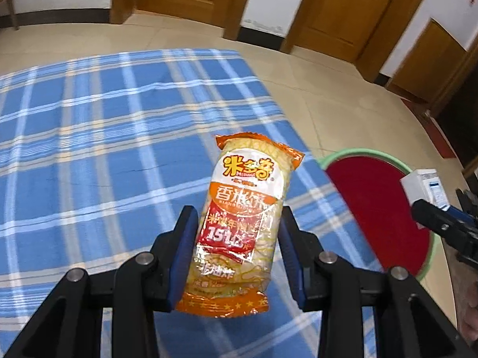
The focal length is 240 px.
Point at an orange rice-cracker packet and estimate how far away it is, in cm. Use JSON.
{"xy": [232, 260], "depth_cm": 9.4}
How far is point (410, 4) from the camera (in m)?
1.376
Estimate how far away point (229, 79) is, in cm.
34.6
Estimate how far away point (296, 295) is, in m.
0.069
